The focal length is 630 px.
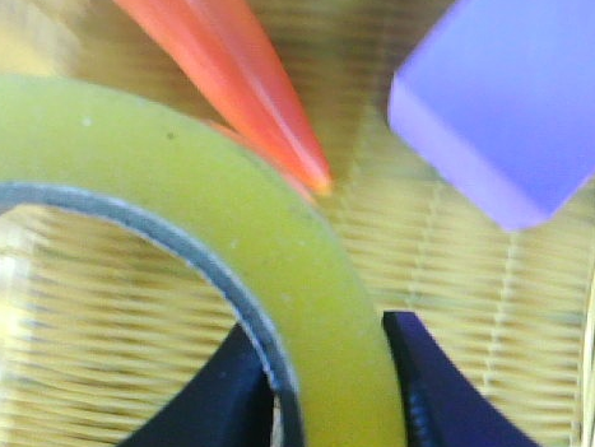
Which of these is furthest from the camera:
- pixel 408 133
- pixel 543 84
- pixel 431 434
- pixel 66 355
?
pixel 66 355

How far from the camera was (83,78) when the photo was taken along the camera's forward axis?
0.781ft

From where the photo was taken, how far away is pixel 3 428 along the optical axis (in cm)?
24.0

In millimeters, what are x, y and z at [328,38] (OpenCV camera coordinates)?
(12, -70, 237)

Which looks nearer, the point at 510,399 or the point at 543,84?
the point at 543,84

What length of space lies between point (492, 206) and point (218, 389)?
6.22 inches

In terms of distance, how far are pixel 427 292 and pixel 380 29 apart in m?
0.102

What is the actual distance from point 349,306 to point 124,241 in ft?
0.566

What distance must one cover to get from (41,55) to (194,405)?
188 millimetres

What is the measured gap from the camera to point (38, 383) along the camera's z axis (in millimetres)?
241

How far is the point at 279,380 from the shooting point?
8.6cm

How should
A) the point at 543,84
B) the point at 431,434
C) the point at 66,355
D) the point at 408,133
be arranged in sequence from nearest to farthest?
the point at 431,434 → the point at 543,84 → the point at 408,133 → the point at 66,355

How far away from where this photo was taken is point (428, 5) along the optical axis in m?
0.231

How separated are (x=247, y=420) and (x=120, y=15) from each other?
19.6cm

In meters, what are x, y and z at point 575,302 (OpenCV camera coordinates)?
(0.106, 0.030, 0.237)

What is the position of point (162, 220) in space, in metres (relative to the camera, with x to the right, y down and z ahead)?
(-0.017, 0.000, 0.081)

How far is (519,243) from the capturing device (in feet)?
0.779

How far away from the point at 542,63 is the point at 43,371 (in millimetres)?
202

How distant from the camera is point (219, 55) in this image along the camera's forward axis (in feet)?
0.677

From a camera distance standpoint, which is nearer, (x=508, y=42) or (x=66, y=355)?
(x=508, y=42)

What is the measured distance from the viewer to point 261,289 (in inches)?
3.25

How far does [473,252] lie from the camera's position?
0.783 feet
